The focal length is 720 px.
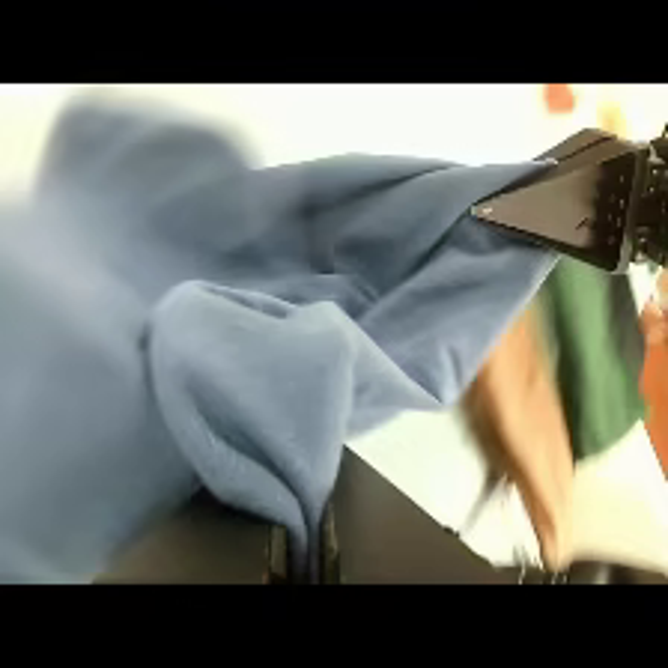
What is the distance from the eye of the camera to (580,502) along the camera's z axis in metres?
0.91

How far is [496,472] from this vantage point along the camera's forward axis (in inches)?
31.95

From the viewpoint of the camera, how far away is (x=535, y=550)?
0.84 metres

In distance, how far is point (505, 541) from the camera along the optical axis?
0.79 m

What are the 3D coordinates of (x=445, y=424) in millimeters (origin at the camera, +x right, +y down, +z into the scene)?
(141, 84, 755)

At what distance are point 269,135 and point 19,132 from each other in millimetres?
218

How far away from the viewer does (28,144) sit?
42.6 centimetres

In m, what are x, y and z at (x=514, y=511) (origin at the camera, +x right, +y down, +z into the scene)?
(0.233, 0.191, 0.824)

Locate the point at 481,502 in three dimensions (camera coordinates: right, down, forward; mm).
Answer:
(184, 170, 776)

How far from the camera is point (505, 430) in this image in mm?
777

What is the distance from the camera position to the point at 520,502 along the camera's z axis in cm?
83.5

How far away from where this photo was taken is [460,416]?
77.8 centimetres

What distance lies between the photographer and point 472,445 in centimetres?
78.7
